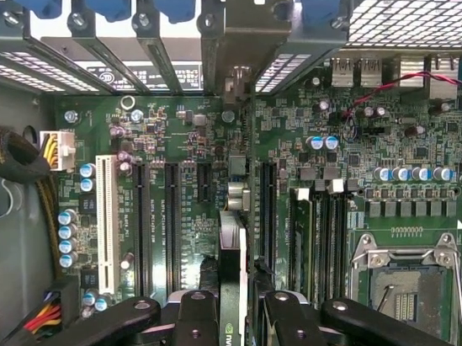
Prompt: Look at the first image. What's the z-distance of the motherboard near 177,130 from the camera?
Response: 21.2 centimeters

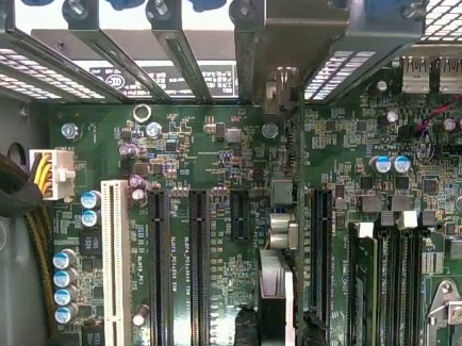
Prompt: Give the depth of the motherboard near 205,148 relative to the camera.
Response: 21.4 centimeters

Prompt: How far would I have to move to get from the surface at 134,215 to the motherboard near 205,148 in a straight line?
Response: 4.9 centimeters

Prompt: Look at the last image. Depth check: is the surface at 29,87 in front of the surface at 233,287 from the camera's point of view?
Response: yes

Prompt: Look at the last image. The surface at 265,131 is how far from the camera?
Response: 21.2 centimeters

